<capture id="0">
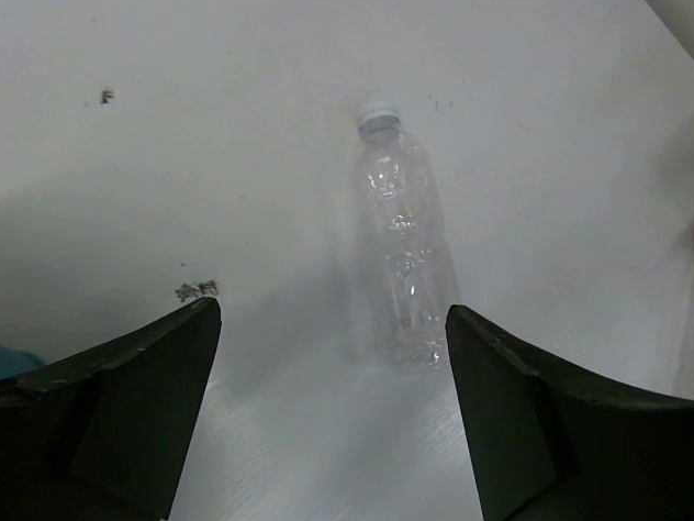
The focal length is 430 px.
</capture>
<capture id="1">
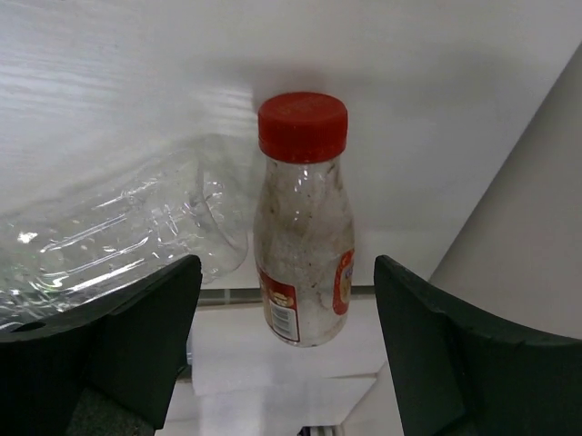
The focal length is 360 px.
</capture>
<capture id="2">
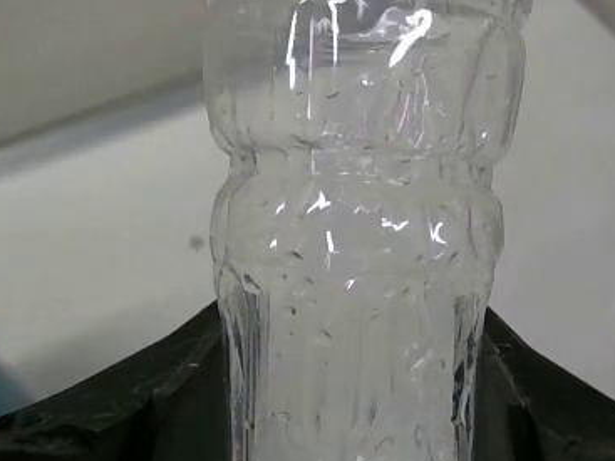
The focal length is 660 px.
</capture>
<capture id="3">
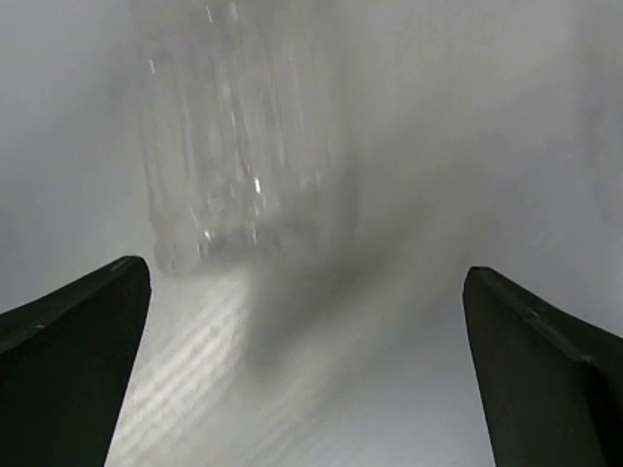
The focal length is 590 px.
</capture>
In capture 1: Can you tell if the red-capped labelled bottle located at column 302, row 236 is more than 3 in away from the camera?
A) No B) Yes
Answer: B)
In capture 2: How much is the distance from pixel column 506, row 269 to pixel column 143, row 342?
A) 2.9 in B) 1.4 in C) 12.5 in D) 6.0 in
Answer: C)
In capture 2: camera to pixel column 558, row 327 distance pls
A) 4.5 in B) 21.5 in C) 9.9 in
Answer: B)
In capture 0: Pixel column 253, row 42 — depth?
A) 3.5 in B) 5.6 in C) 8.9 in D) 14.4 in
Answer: D)
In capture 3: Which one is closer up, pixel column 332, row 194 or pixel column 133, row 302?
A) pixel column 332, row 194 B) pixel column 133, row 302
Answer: B)
